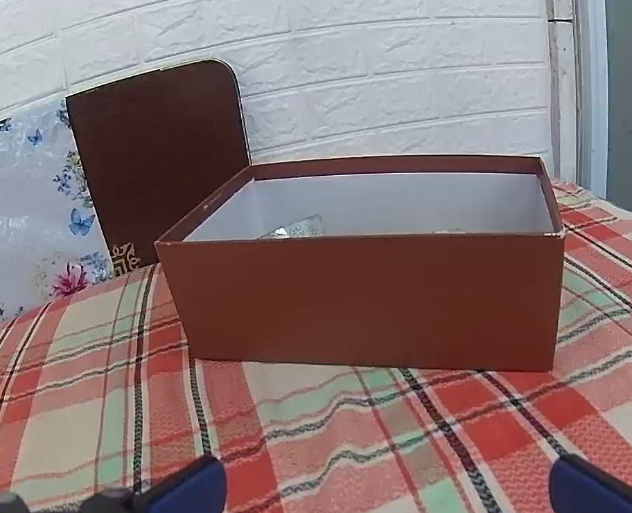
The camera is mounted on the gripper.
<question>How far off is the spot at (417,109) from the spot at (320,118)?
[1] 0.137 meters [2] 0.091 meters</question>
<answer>1</answer>
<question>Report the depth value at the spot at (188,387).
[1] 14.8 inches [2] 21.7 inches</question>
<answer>1</answer>
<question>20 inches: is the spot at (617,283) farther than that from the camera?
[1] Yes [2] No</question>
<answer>2</answer>
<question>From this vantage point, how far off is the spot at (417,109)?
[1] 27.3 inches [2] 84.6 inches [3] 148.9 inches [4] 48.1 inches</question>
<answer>1</answer>
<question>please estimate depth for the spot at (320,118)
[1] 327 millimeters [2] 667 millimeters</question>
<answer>2</answer>
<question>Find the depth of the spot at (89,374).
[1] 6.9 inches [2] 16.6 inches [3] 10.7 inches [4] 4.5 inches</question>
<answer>2</answer>
